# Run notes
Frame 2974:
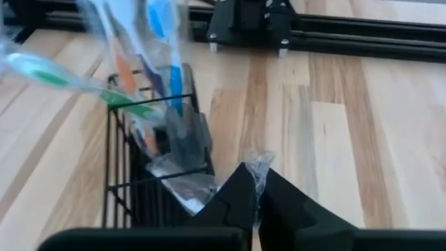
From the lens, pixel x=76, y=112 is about 13.7 in away.
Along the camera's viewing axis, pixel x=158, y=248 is 1.4 in out.
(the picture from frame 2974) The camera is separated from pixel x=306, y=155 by 12.1 in.
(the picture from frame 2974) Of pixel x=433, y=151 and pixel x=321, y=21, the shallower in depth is pixel x=433, y=151.
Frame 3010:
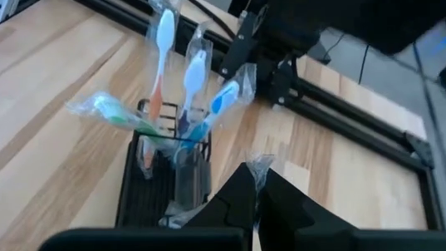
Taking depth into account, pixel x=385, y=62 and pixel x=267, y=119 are 105.9 in apart.
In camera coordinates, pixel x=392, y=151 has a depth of 19.5 in.
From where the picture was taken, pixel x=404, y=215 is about 17.2 in away.
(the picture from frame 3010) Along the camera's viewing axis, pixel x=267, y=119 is 17.7 in out.
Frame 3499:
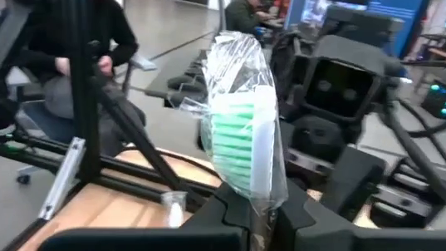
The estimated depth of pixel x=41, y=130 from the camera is 46.7 in.
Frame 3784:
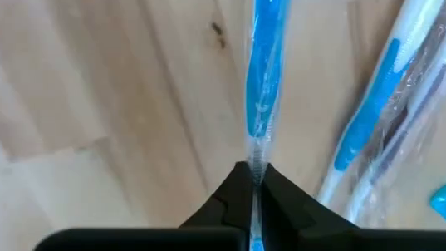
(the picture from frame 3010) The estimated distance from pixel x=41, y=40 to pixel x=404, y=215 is 24.6 in.
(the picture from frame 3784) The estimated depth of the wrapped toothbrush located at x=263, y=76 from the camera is 4.3 in.
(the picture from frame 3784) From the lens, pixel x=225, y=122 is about 4.6 in away.
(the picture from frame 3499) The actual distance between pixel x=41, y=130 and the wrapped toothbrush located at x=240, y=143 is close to 53.9 in.
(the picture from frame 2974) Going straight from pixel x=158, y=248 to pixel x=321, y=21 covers 18.7 in.
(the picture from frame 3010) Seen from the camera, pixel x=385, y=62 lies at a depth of 101.9 in.
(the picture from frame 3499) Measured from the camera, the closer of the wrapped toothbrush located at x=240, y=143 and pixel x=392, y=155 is the wrapped toothbrush located at x=240, y=143.
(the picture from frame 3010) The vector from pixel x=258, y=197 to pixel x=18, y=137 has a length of 12.8 in.
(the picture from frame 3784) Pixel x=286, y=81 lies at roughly 4.5 in from the camera.
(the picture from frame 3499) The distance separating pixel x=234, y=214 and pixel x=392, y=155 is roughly 126.4 in.
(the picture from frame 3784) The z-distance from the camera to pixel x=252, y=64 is 4.3 in.
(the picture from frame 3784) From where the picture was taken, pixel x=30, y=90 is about 4.2 in away.
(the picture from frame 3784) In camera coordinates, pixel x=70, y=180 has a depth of 4.8 in.
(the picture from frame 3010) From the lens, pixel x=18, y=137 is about 12.0 in away.
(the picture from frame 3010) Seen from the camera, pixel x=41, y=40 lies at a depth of 15.1 in.
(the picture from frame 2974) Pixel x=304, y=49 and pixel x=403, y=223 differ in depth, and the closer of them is pixel x=403, y=223.
